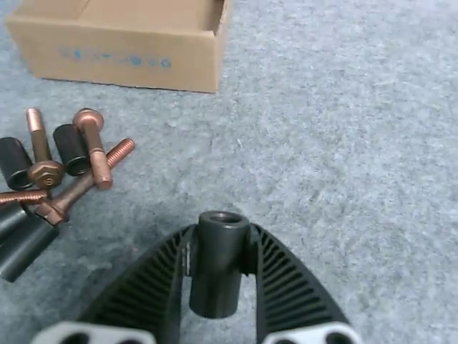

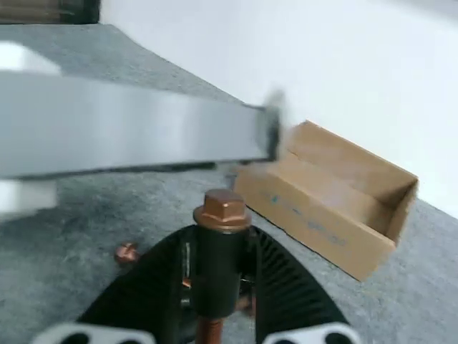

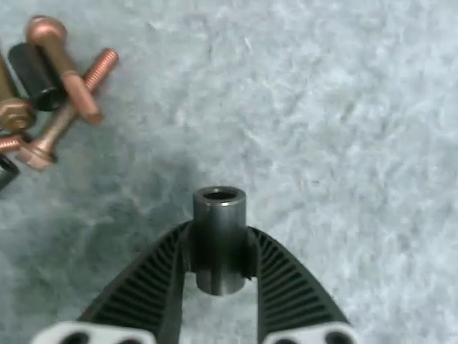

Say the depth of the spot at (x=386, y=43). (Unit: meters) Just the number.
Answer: 0.173
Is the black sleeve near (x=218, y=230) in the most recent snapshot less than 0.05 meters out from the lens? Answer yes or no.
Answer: No.
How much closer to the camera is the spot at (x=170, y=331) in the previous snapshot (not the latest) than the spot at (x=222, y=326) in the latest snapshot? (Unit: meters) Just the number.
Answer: 0.066
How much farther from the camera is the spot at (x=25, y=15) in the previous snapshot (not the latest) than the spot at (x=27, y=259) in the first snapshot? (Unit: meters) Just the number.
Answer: 0.482
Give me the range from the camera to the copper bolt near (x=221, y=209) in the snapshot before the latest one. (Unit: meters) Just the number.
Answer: 0.115
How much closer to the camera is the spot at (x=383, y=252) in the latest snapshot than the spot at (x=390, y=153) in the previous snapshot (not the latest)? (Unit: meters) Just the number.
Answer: 0.291
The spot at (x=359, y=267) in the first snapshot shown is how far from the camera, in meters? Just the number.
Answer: 0.183
